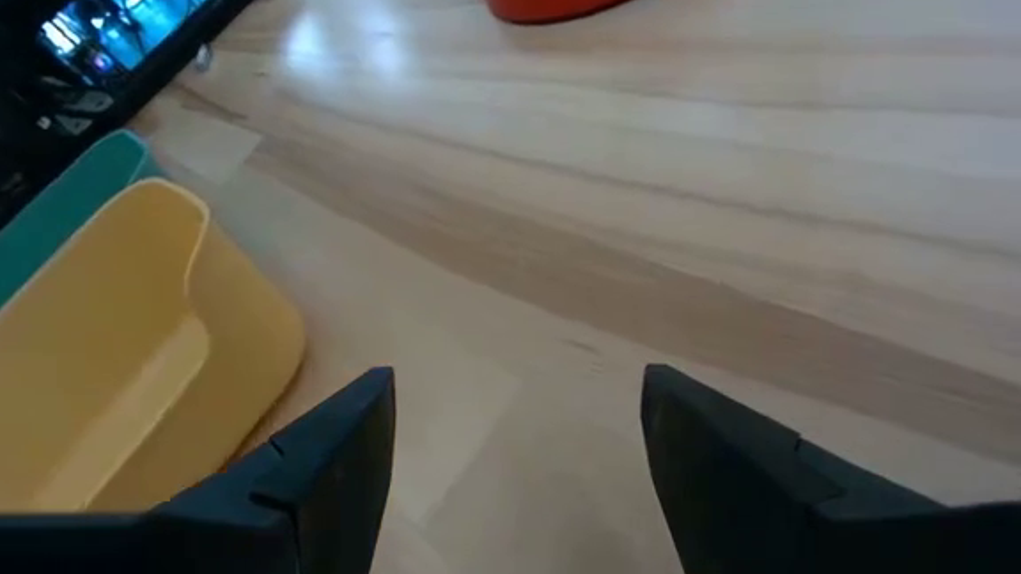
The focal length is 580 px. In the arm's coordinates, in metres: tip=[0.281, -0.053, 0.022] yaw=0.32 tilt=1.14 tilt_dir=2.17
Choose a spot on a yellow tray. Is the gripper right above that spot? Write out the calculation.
Yellow tray: at (101, 395)
Spot straight below the gripper: (589, 455)
Offset right in the picture: about -0.195 m
Offset up in the picture: about 0.063 m
Picture right, in the arm's axes = (cos(yaw), sin(yaw)) = (cos(0.32), sin(0.32)) = (0.949, 0.315)
Picture up, in the arm's axes = (-sin(yaw), cos(yaw)) = (-0.315, 0.949)
Move = offset right * picture right + offset up * picture up = -0.195 * (0.949, 0.315) + 0.063 * (-0.315, 0.949) = (-0.205, -0.002) m
New position = tip + move = (0.281, -0.053) + (-0.205, -0.002) = (0.076, -0.055) m
Distance to move = sqrt((-0.205)^2 + (-0.002)^2) = 0.205 m
Lined up (within 0.02 m)? 0.205 >= 0.02, so no
